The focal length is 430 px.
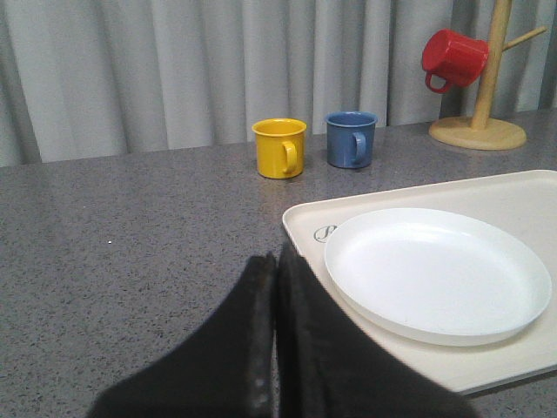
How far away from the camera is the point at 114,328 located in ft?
1.14

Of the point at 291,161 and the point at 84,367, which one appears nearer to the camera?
the point at 84,367

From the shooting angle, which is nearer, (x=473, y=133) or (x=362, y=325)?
(x=362, y=325)

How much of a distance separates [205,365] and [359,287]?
0.33 m

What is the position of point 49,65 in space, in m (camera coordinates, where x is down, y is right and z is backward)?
(-0.185, -0.344, -0.644)

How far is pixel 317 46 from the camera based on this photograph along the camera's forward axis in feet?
2.41

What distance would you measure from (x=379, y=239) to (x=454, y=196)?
0.15 meters

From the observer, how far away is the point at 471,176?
0.59 metres

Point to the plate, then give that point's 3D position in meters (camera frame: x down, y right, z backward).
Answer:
(435, 271), at (0.075, 0.144, -0.394)

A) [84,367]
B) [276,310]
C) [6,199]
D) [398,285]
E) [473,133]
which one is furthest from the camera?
[473,133]

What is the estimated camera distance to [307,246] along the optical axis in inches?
17.46

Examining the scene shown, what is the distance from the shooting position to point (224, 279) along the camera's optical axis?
1.311ft

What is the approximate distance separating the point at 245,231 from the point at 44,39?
432 mm

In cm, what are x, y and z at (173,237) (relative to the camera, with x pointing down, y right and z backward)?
(5.3, -11.7, -47.2)

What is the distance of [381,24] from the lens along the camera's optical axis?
73.6cm

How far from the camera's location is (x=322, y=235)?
1.517 feet

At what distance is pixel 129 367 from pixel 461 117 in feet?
2.41

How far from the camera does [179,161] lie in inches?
27.14
